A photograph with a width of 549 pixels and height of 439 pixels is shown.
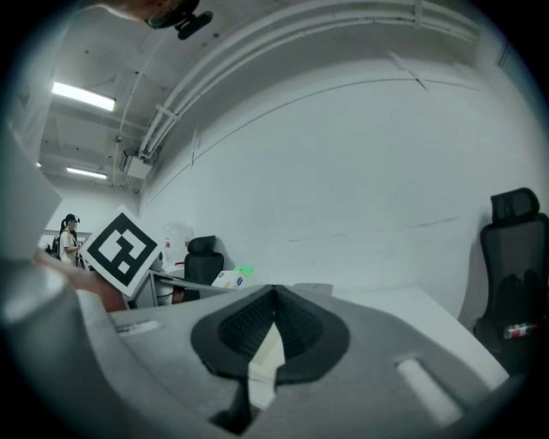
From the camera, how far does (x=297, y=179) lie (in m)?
0.78

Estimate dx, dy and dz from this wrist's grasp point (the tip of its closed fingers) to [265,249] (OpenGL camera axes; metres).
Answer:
(-0.058, -0.145, -0.735)

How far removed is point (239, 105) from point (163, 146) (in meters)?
2.37

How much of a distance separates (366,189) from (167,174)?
280.9 centimetres

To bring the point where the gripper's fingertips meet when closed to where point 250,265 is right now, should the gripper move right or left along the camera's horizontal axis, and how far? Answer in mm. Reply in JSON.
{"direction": "left", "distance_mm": 174}

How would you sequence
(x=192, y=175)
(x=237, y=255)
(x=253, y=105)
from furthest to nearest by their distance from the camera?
(x=192, y=175) > (x=253, y=105) > (x=237, y=255)

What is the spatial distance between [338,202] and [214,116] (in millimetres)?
1892

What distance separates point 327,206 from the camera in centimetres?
68.6

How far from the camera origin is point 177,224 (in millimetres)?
1166

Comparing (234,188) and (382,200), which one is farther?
(234,188)

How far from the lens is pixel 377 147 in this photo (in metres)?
0.56

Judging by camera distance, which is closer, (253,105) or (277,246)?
(277,246)

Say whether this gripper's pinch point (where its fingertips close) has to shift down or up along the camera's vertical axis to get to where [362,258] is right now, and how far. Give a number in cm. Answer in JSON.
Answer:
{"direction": "down", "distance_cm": 14.4}

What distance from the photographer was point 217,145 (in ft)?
3.96

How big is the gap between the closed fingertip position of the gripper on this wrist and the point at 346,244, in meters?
0.64

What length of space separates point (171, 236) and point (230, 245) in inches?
27.77

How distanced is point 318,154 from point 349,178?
24.1 centimetres

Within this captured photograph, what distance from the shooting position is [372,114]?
56.9 cm

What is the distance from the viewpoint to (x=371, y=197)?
1.899 ft

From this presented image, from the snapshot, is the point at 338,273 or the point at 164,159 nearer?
the point at 338,273

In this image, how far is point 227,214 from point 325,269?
2.695ft

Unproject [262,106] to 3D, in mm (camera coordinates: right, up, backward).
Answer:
(-125, 1062, -985)

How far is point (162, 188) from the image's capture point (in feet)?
6.32

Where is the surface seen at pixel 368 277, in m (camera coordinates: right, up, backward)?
(0.478, -0.295, -0.551)

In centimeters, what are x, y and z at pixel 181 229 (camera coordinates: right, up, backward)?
(-99.2, -9.9, -119.5)

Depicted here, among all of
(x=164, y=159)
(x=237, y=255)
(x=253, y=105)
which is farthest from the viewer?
(x=164, y=159)

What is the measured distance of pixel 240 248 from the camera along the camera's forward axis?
0.94 meters
